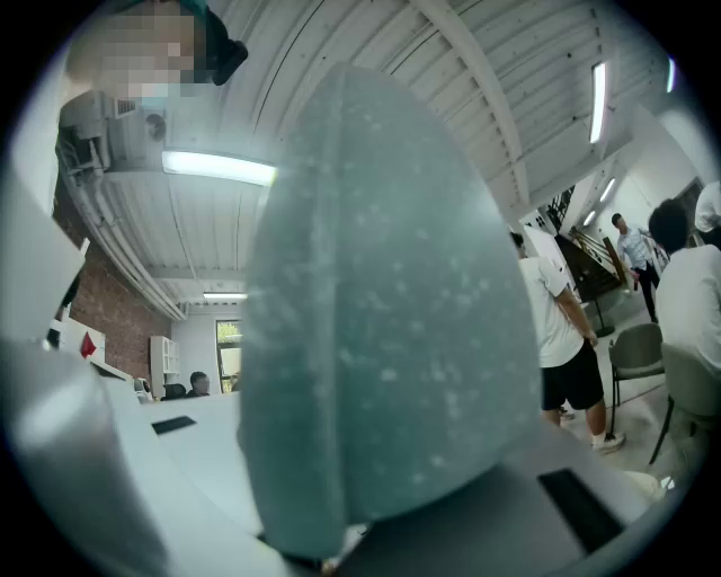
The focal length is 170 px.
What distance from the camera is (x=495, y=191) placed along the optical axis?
89.42 inches

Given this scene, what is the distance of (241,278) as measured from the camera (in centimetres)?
257.3

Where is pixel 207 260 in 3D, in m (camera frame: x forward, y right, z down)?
(2.105, -2.416, -0.417)

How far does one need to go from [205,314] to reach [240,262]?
2.33 m

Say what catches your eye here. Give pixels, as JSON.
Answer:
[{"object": "pan", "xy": [383, 326]}]

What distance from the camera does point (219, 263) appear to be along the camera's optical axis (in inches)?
88.43

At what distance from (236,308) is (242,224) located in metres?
2.91

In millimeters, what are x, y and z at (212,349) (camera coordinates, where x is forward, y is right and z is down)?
(3108, -3537, 1475)

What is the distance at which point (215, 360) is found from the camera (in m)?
3.08

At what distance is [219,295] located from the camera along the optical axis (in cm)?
244.7

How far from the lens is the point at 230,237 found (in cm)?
189.9

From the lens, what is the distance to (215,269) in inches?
91.03

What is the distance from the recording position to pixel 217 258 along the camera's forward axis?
2153 mm
